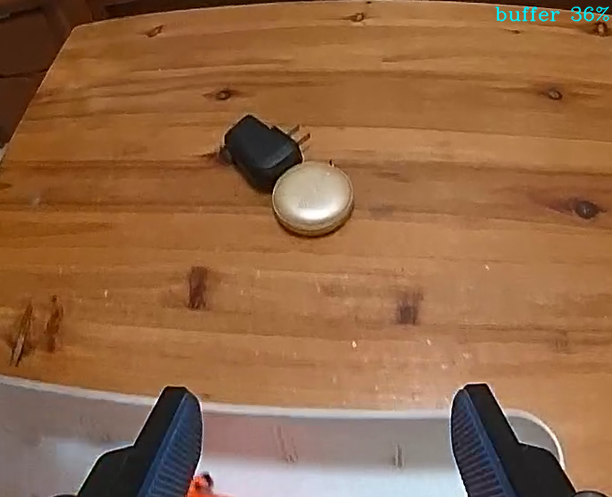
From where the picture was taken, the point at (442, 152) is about 39.3 centimetres away.
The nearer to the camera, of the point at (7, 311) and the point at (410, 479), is the point at (410, 479).
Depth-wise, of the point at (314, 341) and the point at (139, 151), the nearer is the point at (314, 341).
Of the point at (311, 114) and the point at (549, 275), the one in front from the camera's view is the point at (549, 275).
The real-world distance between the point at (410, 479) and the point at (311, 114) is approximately 27.5 centimetres.
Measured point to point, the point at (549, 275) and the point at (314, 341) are 15.3 centimetres apart.
